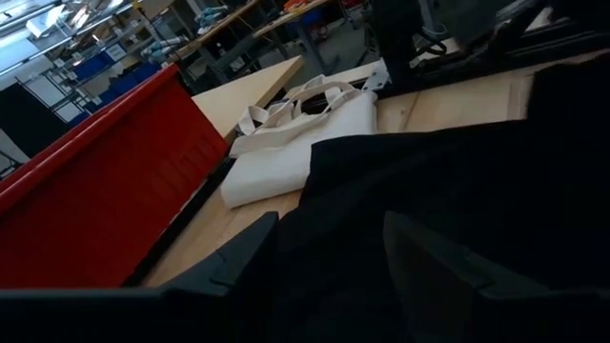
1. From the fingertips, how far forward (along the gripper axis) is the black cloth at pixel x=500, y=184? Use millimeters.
188 millimeters.
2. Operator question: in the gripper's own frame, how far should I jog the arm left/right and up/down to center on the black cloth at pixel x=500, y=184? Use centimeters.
Right by 18.3 centimeters, down by 5.9 centimeters.
